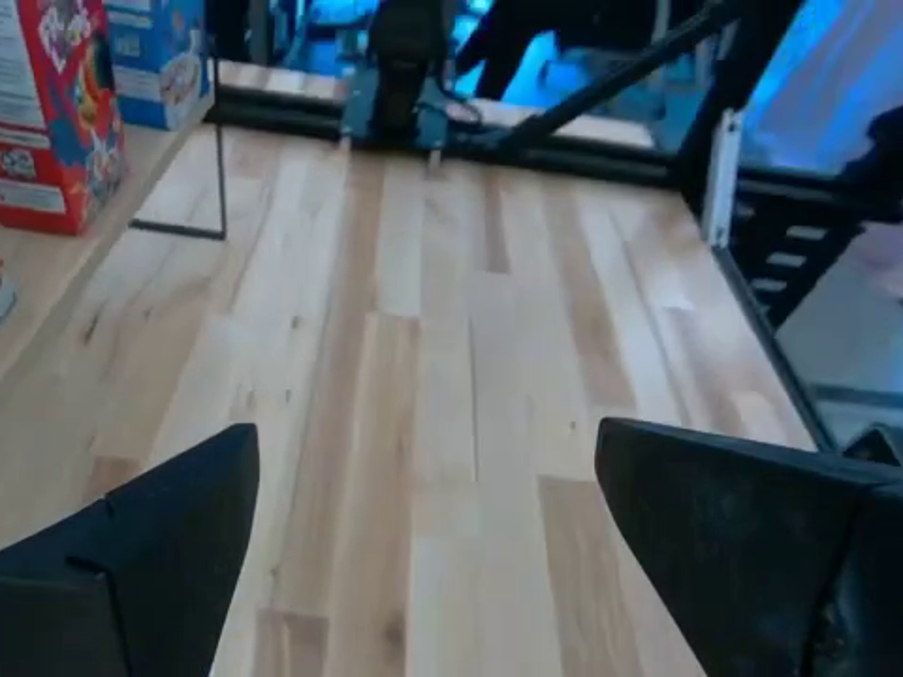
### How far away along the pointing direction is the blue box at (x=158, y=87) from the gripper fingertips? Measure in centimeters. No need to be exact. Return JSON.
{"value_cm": 32}

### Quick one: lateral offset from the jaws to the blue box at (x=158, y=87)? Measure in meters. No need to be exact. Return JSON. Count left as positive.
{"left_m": 0.15}

